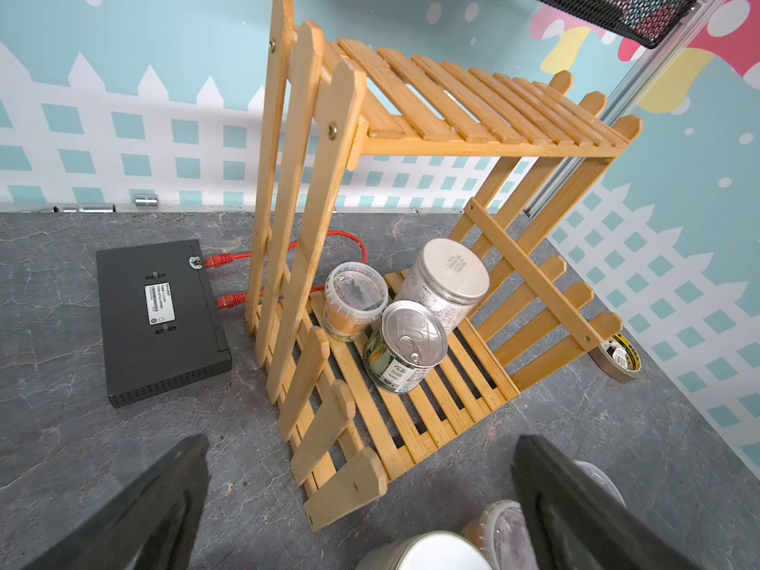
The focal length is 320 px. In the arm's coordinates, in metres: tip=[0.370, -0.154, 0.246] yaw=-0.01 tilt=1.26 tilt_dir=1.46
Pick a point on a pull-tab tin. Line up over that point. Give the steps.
Pull-tab tin: at (406, 345)
Spot straight below the gripper: (275, 550)
Gap right in the image ≈ 0.096 m
Gap up in the image ≈ 0.146 m
Image right, in the arm's axes = (cos(yaw), sin(yaw)) = (cos(-0.01), sin(-0.01)) = (1.000, -0.010)
Image up, in the arm's axes = (-sin(yaw), cos(yaw)) = (0.010, 1.000)
Move = gap right × image right + gap up × image up = 0.096 × (1.000, -0.010) + 0.146 × (0.010, 1.000) = (0.097, 0.145) m
New position = tip + move = (0.370, -0.154) + (0.097, 0.145) = (0.467, -0.009) m
Length of the move = √(0.097² + 0.145²) = 0.174 m
Already lined up (within 0.02 m)? 0.174 ≥ 0.02, so no
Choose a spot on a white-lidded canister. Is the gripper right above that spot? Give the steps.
White-lidded canister: at (444, 281)
Spot straight below the gripper: (275, 550)
Gap right in the image ≈ 0.130 m
Gap up in the image ≈ 0.203 m
Image right, in the arm's axes = (cos(yaw), sin(yaw)) = (cos(-0.01), sin(-0.01)) = (1.000, -0.010)
Image up, in the arm's axes = (-sin(yaw), cos(yaw)) = (0.010, 1.000)
Move = gap right × image right + gap up × image up = 0.130 × (1.000, -0.010) + 0.203 × (0.010, 1.000) = (0.132, 0.202) m
New position = tip + move = (0.370, -0.154) + (0.132, 0.202) = (0.502, 0.048) m
Length of the move = √(0.132² + 0.202²) = 0.241 m
Lined up (within 0.02 m)? 0.241 ≥ 0.02, so no
